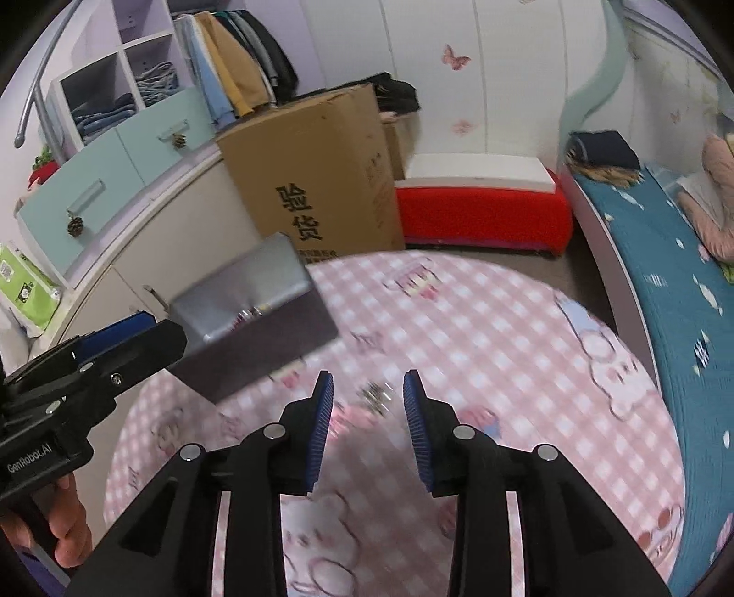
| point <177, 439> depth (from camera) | 208 millimeters |
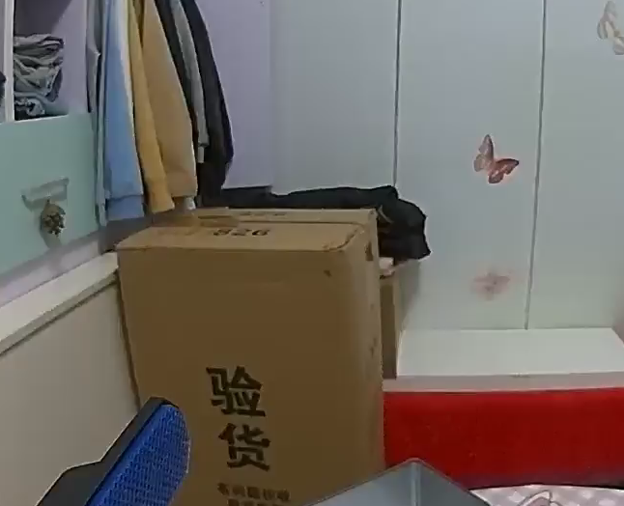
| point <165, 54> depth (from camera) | 1236 millimeters |
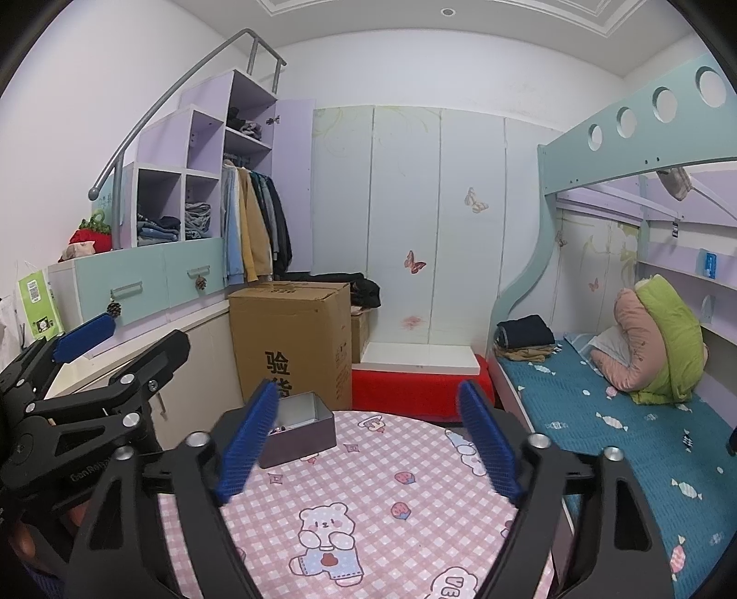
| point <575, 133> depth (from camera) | 869 millimeters |
